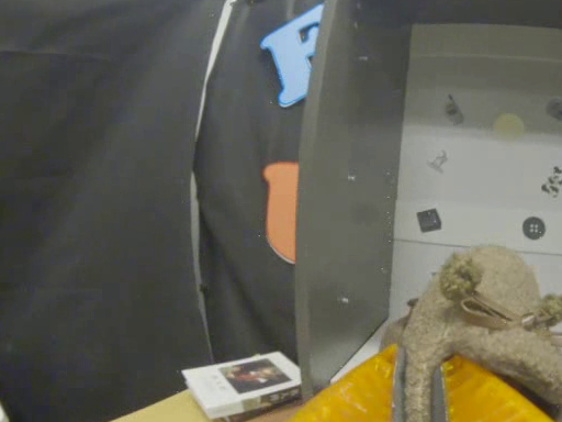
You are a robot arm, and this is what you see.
Q: Point (338,20) further away than point (543,269)?
A: Nope.
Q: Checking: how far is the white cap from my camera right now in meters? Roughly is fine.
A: Not in the image.
Q: Compute the depth of the book in camera coordinates. Measure in meters. Roughly is fine.
A: 0.71
